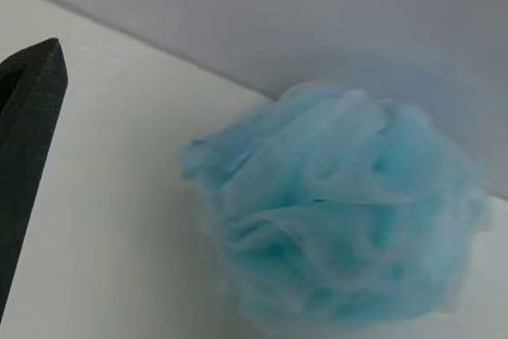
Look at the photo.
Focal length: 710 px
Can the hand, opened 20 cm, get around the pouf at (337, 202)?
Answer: Yes.
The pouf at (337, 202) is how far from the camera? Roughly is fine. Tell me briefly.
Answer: The camera is separated from the pouf at (337, 202) by 35 cm.
